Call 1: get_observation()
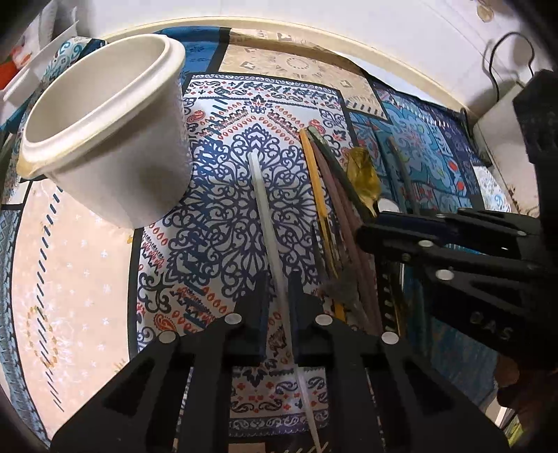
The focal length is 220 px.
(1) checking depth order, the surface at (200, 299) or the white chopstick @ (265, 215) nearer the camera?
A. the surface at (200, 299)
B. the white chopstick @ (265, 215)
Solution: A
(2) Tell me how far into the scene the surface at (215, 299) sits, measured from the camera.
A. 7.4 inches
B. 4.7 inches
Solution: B
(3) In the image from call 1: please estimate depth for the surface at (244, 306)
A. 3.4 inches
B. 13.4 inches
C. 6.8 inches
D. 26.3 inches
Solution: A
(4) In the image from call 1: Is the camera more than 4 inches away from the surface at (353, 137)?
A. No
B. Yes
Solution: B
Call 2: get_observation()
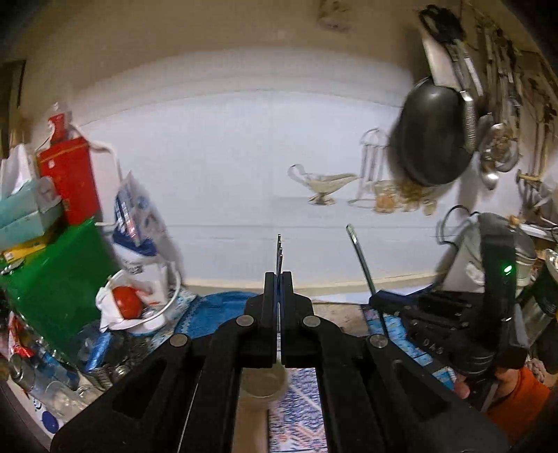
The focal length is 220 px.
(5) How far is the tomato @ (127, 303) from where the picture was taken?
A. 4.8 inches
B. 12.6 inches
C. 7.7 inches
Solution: B
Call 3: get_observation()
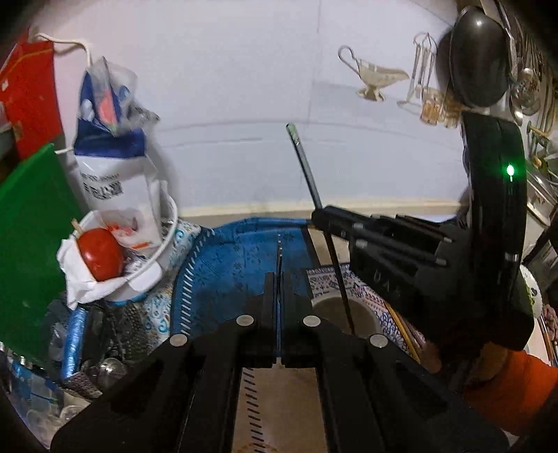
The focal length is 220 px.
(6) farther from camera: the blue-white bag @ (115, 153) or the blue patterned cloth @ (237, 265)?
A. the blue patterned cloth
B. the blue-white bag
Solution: A
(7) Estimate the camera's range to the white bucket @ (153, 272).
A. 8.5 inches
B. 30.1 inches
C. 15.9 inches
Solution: A
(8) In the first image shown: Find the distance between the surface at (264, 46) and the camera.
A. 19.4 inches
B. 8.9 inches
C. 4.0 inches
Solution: B
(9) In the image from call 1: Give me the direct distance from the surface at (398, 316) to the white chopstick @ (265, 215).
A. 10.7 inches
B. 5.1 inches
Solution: B
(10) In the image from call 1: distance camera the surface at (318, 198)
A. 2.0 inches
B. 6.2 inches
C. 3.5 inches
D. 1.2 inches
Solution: B
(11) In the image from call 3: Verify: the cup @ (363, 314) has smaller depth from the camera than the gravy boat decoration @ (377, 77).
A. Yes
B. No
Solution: A
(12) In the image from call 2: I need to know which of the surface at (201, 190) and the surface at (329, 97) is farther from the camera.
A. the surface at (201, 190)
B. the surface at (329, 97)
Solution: A
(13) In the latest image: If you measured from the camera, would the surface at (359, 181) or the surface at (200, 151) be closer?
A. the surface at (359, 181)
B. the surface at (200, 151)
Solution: B
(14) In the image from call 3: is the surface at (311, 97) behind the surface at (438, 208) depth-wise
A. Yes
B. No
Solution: B
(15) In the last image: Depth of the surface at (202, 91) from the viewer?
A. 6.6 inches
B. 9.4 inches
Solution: B
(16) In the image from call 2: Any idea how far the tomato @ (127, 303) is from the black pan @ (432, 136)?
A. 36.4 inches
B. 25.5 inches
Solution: B
